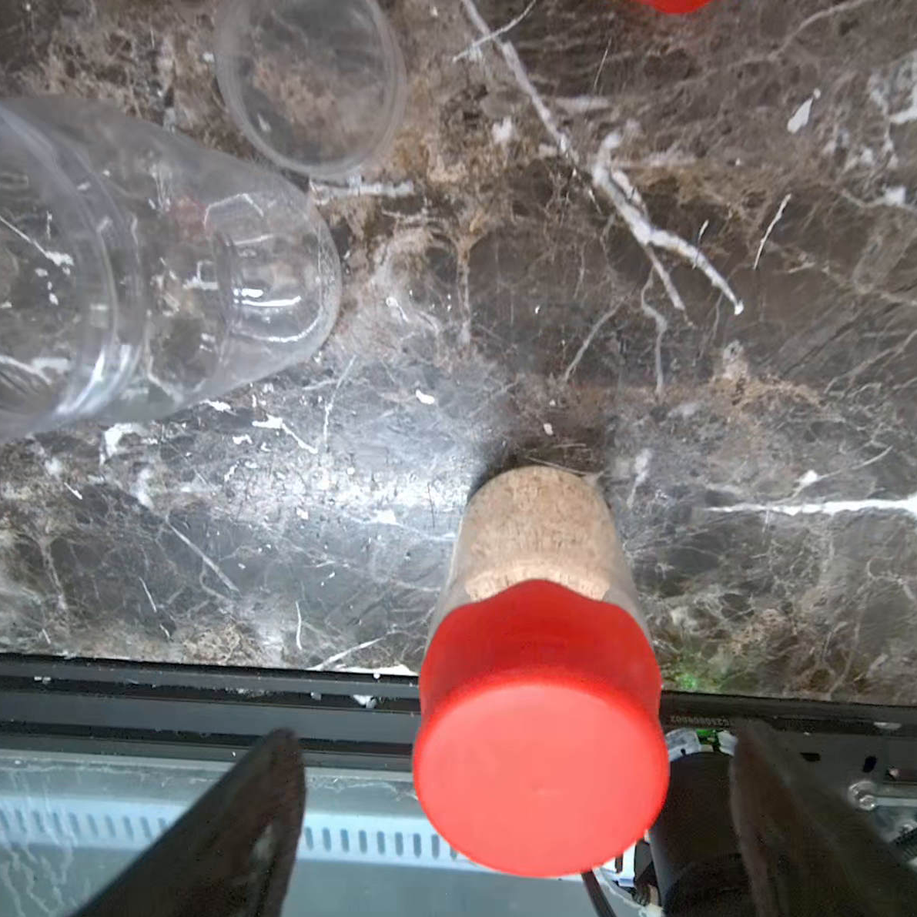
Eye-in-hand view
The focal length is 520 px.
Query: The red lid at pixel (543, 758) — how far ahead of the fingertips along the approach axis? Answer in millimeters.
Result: 19
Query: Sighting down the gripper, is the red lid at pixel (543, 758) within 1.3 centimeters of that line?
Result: no
